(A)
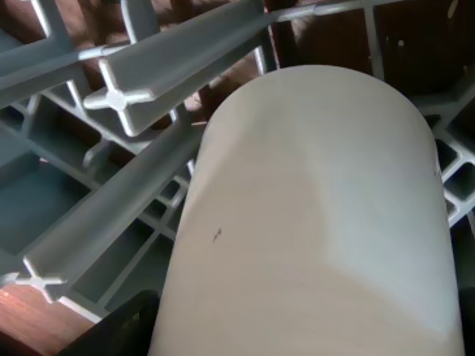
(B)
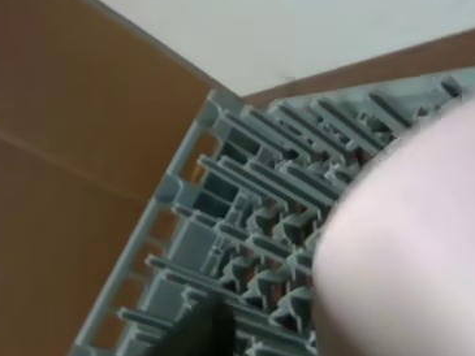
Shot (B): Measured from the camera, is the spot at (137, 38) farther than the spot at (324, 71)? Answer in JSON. {"result": true}
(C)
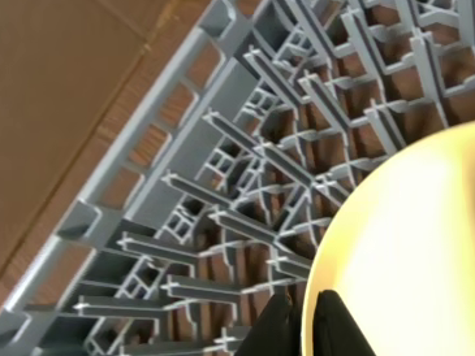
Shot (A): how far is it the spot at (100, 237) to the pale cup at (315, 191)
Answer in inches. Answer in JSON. {"result_in": 2.4}
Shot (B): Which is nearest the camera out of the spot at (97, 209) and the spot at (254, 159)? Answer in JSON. {"result": "spot at (254, 159)"}
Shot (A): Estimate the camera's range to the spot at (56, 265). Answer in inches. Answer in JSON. {"result_in": 4.0}
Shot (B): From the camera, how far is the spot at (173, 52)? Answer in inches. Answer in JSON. {"result_in": 26.2}
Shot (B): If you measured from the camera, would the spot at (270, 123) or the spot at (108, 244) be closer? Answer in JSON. {"result": "spot at (270, 123)"}
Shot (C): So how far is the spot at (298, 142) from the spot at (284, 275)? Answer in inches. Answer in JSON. {"result_in": 4.3}
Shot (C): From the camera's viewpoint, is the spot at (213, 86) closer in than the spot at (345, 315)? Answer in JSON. {"result": false}
